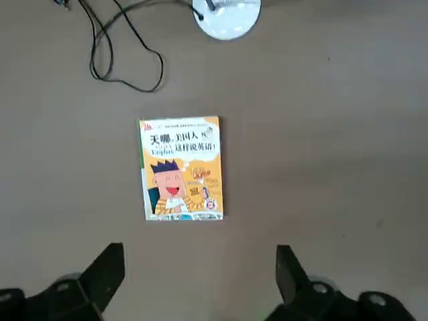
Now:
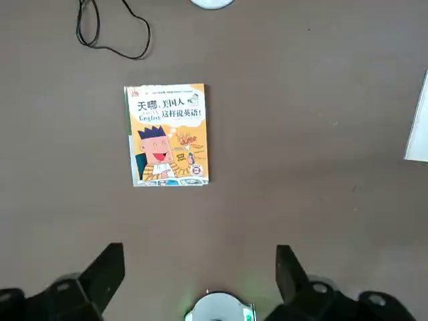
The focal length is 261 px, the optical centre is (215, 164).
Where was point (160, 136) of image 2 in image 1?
[173, 170]
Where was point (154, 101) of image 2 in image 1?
[167, 135]
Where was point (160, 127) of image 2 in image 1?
[173, 161]
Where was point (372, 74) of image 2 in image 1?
[398, 103]
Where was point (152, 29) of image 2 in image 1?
[165, 62]
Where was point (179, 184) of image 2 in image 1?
[193, 218]
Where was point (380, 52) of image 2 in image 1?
[405, 80]
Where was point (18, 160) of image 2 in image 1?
[32, 193]
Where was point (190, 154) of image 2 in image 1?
[204, 188]
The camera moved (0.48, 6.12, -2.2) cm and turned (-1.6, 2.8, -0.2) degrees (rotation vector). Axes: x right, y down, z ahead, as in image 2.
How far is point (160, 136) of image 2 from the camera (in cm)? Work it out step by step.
Same point in image 1: (173, 170)
Lens distortion: small
With the camera's turn undone = (173, 170) rotated by (1.6, -2.8, 0.2) degrees = (160, 163)
Shift in y = 163 − 136 = 27 px
Pixels from centre = 163 − 164 = -1 px
Depth = (focal length × move down − pixels from centre × move ahead) / shift = (261 × 6.12 − (-1) × (-2.2)) / 27 = (1597.32 − 2.2) / 27 = 1595.12 / 27 = 59.1 cm
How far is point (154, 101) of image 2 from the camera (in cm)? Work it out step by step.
Same point in image 1: (167, 135)
Lens distortion: small
With the camera's turn undone = (167, 135) rotated by (1.6, -2.8, 0.2) degrees = (154, 127)
Shift in y = 127 − 101 = 26 px
Pixels from centre = 127 − 164 = -37 px
Depth = (focal length × move down − pixels from centre × move ahead) / shift = (261 × 6.12 − (-37) × (-2.2)) / 26 = (1597.32 − 81.4) / 26 = 1515.92 / 26 = 58.3 cm
